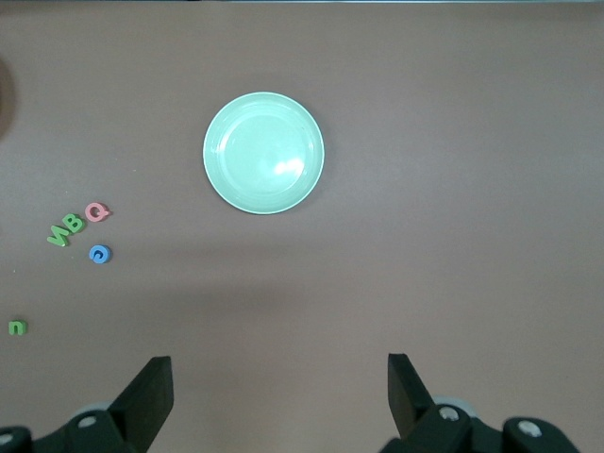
To fit around the green plate, the fingers should spread 20 cm.
